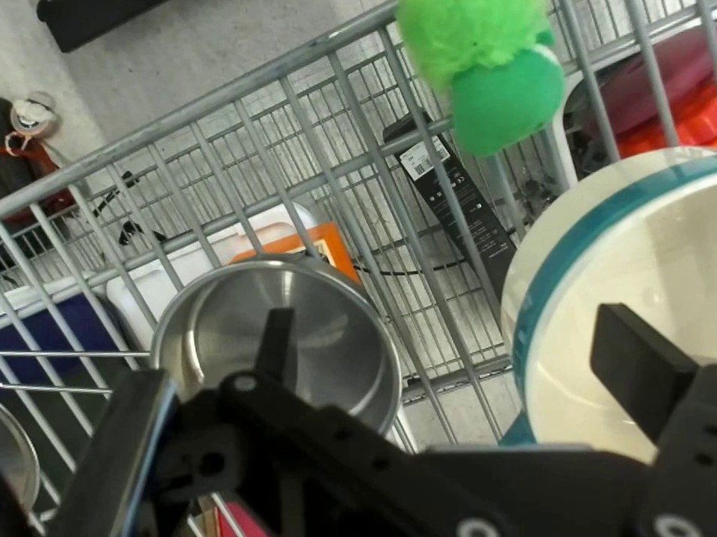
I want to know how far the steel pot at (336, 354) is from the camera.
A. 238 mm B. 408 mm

A

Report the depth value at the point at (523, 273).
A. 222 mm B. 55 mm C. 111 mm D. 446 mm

A

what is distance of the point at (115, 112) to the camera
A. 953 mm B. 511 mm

A

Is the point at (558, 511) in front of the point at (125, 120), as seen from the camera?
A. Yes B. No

A

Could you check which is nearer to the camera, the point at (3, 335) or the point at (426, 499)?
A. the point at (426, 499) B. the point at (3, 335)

A

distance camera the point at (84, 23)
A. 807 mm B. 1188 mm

A

